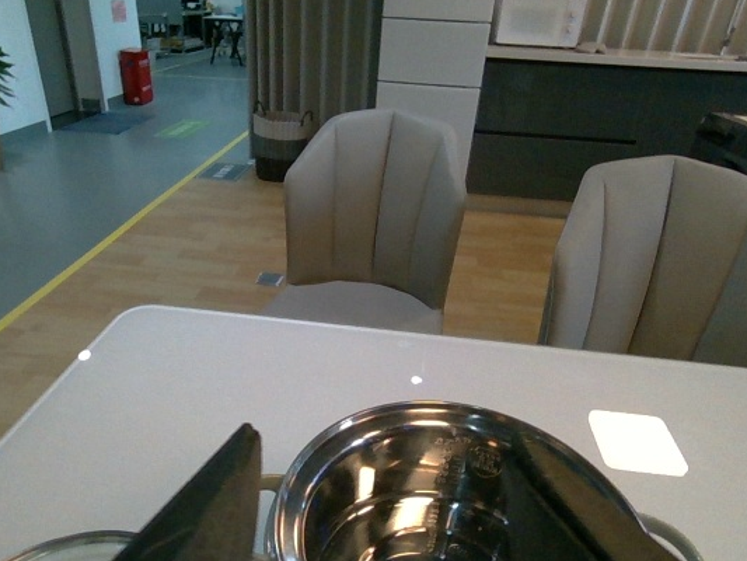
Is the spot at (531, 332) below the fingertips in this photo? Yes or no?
no

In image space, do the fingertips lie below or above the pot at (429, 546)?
above

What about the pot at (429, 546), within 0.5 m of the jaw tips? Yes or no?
yes

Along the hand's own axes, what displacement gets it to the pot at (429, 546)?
right 0.071 m / down 0.302 m / forward 0.220 m

